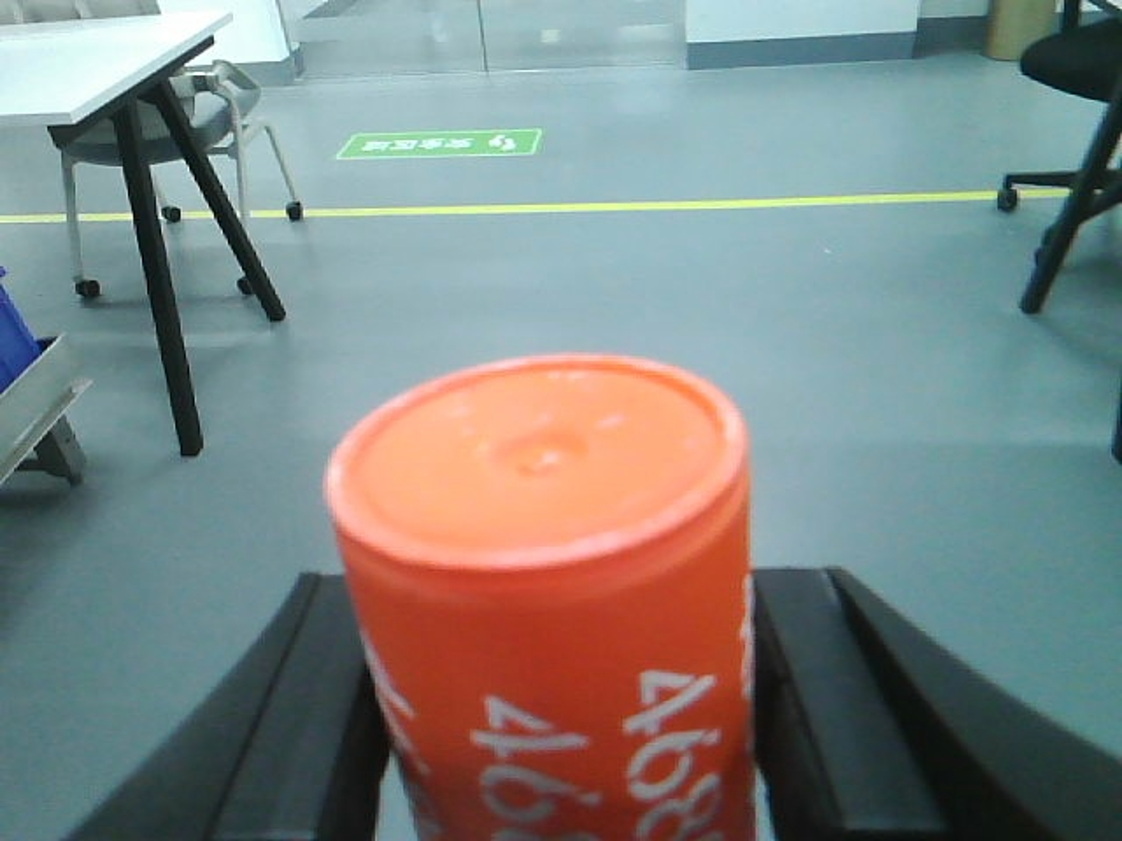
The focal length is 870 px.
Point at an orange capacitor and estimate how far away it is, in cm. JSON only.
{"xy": [546, 580], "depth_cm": 7.3}
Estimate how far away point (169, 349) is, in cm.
175.1
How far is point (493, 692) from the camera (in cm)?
7.8
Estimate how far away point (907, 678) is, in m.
0.081
